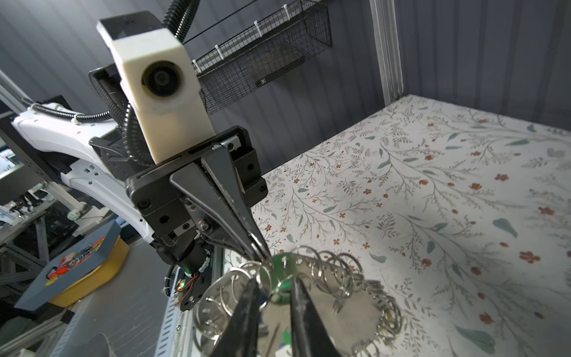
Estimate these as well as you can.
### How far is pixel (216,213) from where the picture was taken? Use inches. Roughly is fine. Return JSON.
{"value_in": 5}

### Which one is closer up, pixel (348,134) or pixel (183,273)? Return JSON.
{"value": "pixel (183,273)"}

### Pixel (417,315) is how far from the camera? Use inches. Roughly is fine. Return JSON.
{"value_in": 10}

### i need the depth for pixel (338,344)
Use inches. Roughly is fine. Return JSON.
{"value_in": 3}

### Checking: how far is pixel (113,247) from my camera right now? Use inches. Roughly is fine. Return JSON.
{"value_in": 26}

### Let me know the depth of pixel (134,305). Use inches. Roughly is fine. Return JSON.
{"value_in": 20}

